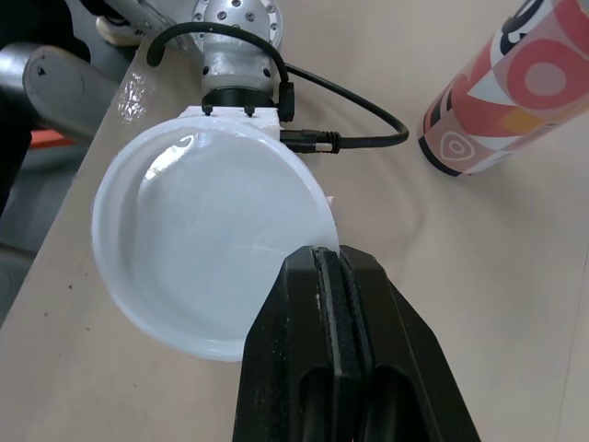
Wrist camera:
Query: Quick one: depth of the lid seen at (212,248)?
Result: The z-distance from the camera to the lid seen at (212,248) is 11.8 centimetres.
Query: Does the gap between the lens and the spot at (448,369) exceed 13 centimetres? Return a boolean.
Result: False
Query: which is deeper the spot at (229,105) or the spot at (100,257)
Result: Between the spot at (229,105) and the spot at (100,257), the more distant from the lens is the spot at (229,105).
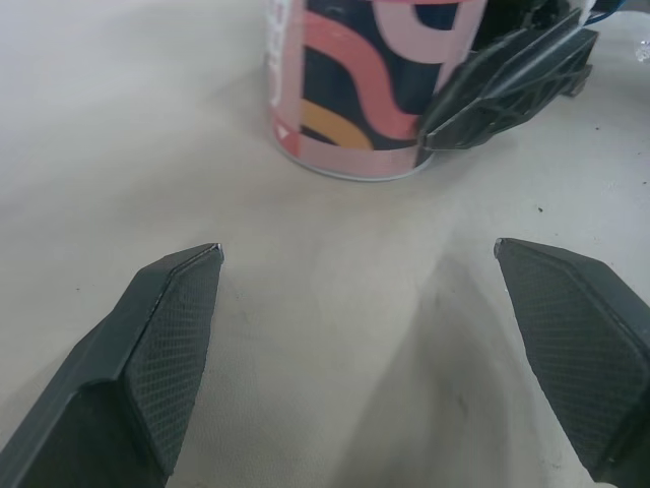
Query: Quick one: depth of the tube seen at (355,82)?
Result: The z-distance from the camera to the tube seen at (355,82) is 11.6 centimetres.
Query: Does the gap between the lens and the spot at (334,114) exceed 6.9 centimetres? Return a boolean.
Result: True
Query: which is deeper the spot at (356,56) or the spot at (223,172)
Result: Between the spot at (356,56) and the spot at (223,172), the more distant from the lens is the spot at (223,172).
